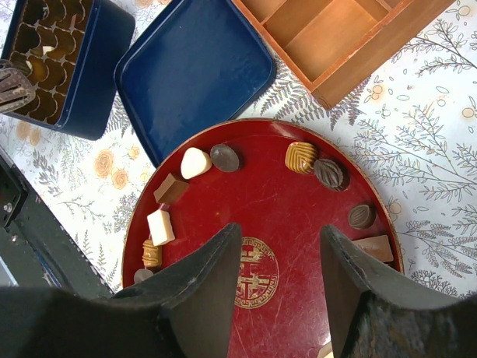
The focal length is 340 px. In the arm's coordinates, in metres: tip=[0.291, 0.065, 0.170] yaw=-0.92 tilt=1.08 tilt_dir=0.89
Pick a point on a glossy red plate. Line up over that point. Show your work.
Glossy red plate: pixel (265, 198)
Spot straight below the gripper: (359, 237)
Gap right in the image: about -0.091 m
Gap up in the image: about 0.039 m
Image right, in the arm's axes = (cos(yaw), sin(yaw)) = (cos(-0.92), sin(-0.92)) = (0.606, -0.796)
Image up, in the arm's axes = (-sin(yaw), cos(yaw)) = (0.796, 0.606)
Move = gap right * image right + gap up * image up = -0.091 * (0.606, -0.796) + 0.039 * (0.796, 0.606) = (-0.024, 0.096) m
New position = tip + move = (0.291, 0.065) + (-0.024, 0.096) = (0.267, 0.161) m
Length of the move = sqrt((-0.024)^2 + 0.096^2) = 0.099 m
Lined up before moving (within 0.02 m)? 0.099 >= 0.02, so no
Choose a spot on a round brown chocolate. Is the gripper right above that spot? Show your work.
Round brown chocolate: pixel (224, 157)
Spot straight below the gripper: (359, 237)
Gap right in the image: about -0.128 m
Gap up in the image: about 0.081 m
Image right, in the arm's axes = (cos(yaw), sin(yaw)) = (cos(-0.92), sin(-0.92)) = (0.606, -0.796)
Image up, in the arm's axes = (-sin(yaw), cos(yaw)) = (0.796, 0.606)
Move = gap right * image right + gap up * image up = -0.128 * (0.606, -0.796) + 0.081 * (0.796, 0.606) = (-0.013, 0.151) m
New position = tip + move = (0.291, 0.065) + (-0.013, 0.151) = (0.278, 0.216) m
Length of the move = sqrt((-0.013)^2 + 0.151^2) = 0.152 m
Lined up (within 0.02 m)? 0.152 >= 0.02, so no
